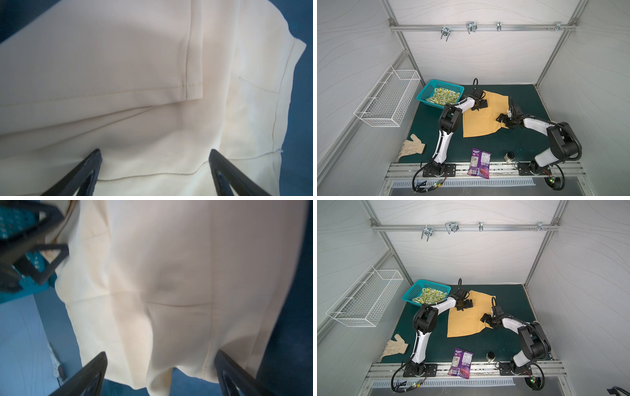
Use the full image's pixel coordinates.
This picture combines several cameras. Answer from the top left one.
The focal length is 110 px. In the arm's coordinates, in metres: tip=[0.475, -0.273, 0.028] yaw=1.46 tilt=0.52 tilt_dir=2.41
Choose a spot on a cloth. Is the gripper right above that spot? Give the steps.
Cloth: pixel (118, 59)
Where the gripper would land: (147, 147)
Offset right in the image: about -0.027 m
Offset up in the image: about 0.081 m
Image right, in the arm's axes = (cos(yaw), sin(yaw)) = (cos(1.46), sin(1.46)) = (0.111, 0.994)
Image up, in the arm's axes = (-sin(yaw), cos(yaw)) = (-0.994, 0.111)
Move = offset right * image right + offset up * image up = -0.027 * (0.111, 0.994) + 0.081 * (-0.994, 0.111) = (-0.084, -0.018) m
Target = tip + move = (0.475, -0.273) + (-0.084, -0.018) = (0.391, -0.291) m
Length of the move = sqrt((-0.084)^2 + (-0.018)^2) = 0.086 m
Lined up (within 0.02 m)? 0.086 >= 0.02, so no
